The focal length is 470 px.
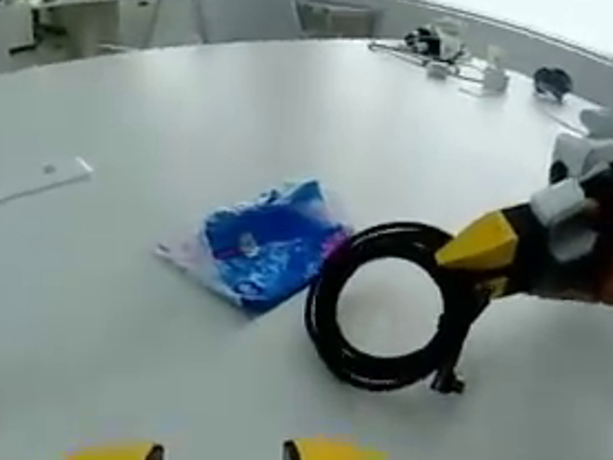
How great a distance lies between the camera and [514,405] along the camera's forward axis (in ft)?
0.85

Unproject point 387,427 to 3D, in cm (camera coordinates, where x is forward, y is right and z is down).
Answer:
(23.8, 4.7, 10.7)

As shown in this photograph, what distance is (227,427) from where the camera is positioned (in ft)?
0.73

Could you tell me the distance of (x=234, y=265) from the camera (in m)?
0.32

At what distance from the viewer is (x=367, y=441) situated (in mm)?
229

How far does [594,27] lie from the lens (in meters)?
1.68

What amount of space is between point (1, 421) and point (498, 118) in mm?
927

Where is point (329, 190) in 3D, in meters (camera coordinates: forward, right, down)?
(0.477, 0.024, -0.041)

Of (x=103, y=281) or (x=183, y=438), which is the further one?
(x=103, y=281)

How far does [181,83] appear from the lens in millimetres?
778

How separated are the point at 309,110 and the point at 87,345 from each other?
545mm

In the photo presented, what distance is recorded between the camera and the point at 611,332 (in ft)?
1.09

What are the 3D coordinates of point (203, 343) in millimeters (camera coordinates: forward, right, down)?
(272, -61, 69)

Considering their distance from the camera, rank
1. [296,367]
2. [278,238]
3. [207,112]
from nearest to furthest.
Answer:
[296,367], [278,238], [207,112]

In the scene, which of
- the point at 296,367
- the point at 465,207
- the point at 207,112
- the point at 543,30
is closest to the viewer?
the point at 296,367

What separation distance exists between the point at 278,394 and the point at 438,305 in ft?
0.49

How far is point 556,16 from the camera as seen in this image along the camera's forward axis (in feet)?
5.89

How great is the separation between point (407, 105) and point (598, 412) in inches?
25.94

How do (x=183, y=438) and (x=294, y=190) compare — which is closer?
(x=183, y=438)

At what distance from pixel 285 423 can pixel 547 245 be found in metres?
0.17

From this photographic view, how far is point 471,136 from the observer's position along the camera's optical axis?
0.72m

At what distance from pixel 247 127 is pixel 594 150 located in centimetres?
44.1

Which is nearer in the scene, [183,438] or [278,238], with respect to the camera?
[183,438]
